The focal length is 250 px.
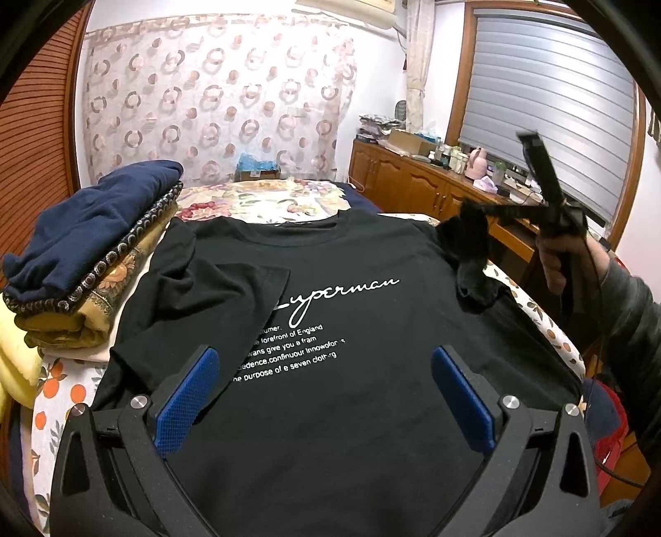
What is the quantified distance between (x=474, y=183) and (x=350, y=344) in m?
1.51

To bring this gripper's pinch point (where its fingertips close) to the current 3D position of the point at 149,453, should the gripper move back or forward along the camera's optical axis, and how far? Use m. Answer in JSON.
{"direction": "back", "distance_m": 0.088}

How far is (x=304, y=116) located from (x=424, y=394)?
2.26 metres

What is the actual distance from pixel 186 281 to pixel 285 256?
12.4cm

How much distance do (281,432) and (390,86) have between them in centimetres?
274.1

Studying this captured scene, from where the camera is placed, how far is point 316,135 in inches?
79.44

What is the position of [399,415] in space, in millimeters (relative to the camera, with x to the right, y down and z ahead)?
(56, 104, 168)

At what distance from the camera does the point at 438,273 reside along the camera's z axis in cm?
32.6

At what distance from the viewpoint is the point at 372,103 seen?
6.565ft

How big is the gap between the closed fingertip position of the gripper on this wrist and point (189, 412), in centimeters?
7.5

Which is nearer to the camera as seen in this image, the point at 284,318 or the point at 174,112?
the point at 284,318

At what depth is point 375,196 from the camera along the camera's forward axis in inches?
82.28

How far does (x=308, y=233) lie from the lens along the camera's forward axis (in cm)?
36.5

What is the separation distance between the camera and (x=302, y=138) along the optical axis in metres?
2.00

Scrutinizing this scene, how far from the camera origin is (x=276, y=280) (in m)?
0.27

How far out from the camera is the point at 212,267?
0.858ft

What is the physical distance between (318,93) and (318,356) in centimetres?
227.2

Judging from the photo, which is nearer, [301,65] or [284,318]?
[284,318]

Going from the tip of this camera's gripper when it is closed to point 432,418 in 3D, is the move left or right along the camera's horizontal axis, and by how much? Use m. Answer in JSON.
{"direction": "right", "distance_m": 0.084}

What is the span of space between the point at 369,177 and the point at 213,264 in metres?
2.11

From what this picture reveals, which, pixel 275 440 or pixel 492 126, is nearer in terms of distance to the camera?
pixel 275 440

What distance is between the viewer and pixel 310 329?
228mm

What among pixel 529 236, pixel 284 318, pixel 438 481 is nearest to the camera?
pixel 438 481

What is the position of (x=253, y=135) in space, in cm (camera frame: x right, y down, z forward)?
(-59.6, -118.0, 183.6)

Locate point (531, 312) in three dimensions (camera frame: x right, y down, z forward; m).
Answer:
(0.316, 0.053, 0.295)

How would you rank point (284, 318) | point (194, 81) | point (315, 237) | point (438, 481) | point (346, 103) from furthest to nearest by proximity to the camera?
point (346, 103), point (194, 81), point (315, 237), point (284, 318), point (438, 481)

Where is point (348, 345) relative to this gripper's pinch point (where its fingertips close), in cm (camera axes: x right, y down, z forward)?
(2.0, 2.4, 8.9)
